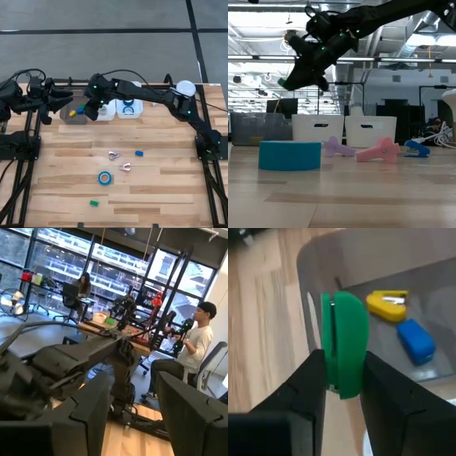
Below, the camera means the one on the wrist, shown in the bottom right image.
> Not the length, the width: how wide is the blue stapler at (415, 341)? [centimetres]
2.6
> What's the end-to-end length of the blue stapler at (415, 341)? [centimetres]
4.1
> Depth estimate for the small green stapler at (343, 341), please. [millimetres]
91
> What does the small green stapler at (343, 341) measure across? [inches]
0.6
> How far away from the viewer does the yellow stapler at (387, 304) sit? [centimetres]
25.0
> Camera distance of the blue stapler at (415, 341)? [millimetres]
224
